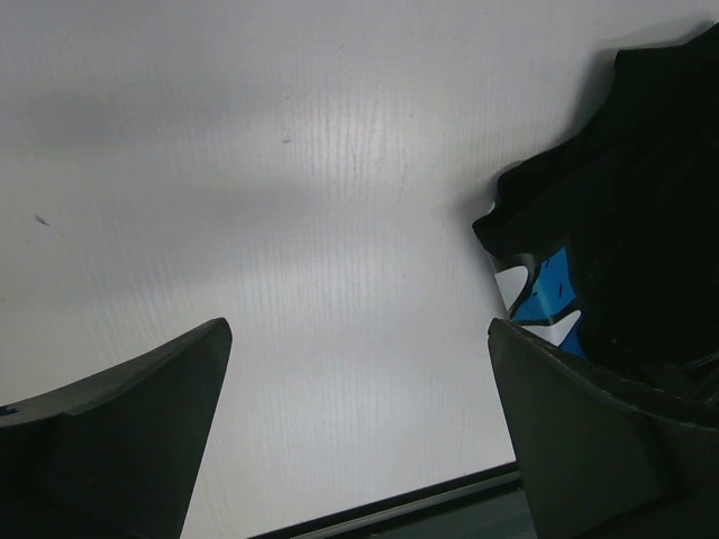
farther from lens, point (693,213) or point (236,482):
point (236,482)
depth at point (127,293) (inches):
9.9
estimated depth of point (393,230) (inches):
11.2
